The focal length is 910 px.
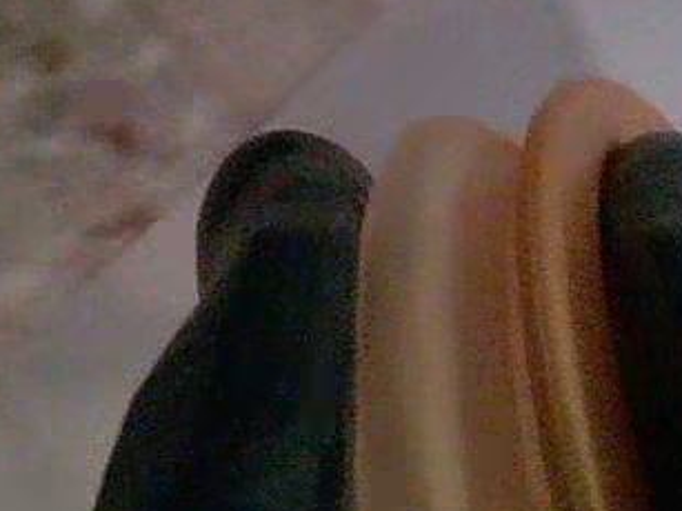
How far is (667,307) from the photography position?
0.210 feet

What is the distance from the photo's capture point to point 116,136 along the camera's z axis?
642mm

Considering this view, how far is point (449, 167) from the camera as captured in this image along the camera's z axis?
83mm

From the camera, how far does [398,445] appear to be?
0.064 m

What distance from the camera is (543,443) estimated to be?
6.5 centimetres

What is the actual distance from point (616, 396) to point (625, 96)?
0.043 m

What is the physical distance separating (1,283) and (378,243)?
637 millimetres

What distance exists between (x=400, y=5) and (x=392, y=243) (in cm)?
58.0

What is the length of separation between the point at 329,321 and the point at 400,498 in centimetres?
1.3

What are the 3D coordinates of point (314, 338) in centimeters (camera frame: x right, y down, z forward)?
(-0.2, 0.6, 6.4)

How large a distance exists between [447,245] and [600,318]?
1.4cm

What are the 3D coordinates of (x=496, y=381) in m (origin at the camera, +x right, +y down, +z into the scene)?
(0.012, 0.009, 0.067)

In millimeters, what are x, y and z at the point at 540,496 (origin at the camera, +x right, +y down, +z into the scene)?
(14, 17, 63)

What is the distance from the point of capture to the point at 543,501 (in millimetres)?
63

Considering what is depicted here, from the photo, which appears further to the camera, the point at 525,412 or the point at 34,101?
the point at 34,101

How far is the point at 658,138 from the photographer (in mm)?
84

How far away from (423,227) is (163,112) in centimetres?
58.6

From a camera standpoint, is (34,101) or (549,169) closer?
(549,169)

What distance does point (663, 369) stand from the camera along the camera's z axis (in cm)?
6.2

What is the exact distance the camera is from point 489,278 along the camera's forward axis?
2.91 inches
